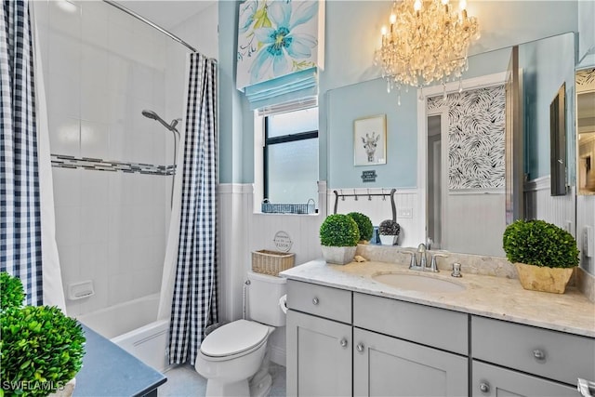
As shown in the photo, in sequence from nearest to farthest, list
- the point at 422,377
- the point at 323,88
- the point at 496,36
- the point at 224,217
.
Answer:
the point at 422,377 < the point at 496,36 < the point at 323,88 < the point at 224,217

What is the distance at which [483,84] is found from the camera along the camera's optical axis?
1.39m

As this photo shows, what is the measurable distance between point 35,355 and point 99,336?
49 cm

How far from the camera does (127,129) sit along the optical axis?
246 centimetres

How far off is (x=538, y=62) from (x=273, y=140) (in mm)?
1655

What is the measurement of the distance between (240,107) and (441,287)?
1.93 metres

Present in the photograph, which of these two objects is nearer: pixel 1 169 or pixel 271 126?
pixel 1 169

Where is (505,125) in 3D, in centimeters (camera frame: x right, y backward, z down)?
(101, -134, -36)

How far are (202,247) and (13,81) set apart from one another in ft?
4.43

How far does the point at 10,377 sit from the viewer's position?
427 millimetres

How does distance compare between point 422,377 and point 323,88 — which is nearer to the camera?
point 422,377

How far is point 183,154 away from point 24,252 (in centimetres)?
108

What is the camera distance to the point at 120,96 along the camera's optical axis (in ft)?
7.91

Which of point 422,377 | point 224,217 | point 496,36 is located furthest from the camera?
point 224,217

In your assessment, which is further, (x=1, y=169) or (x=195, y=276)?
(x=195, y=276)

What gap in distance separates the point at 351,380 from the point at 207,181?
1623 millimetres

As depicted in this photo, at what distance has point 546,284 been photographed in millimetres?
1081

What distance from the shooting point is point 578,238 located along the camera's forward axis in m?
1.10

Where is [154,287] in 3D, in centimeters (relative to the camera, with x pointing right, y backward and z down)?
(-136, -263, 85)

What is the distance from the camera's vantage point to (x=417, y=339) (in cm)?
107

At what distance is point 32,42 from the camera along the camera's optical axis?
52.7 inches

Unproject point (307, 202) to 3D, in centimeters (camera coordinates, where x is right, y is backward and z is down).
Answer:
(7, -207, 3)

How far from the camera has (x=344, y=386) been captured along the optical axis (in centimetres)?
123
